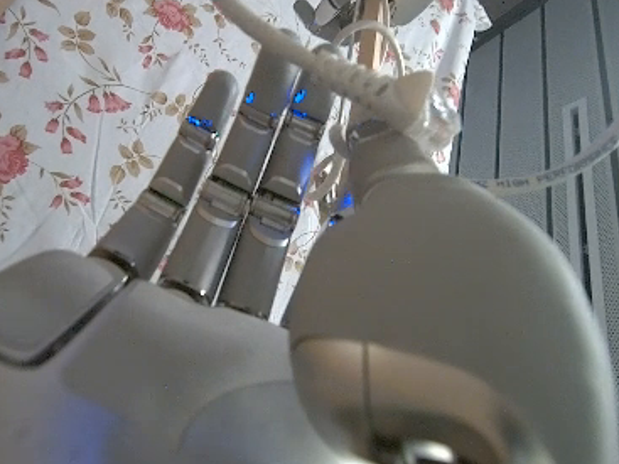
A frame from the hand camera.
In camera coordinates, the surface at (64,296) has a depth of 61 mm.
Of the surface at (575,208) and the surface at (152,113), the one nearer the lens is the surface at (152,113).
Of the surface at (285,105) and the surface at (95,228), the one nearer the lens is the surface at (285,105).
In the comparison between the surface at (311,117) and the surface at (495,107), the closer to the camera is the surface at (311,117).
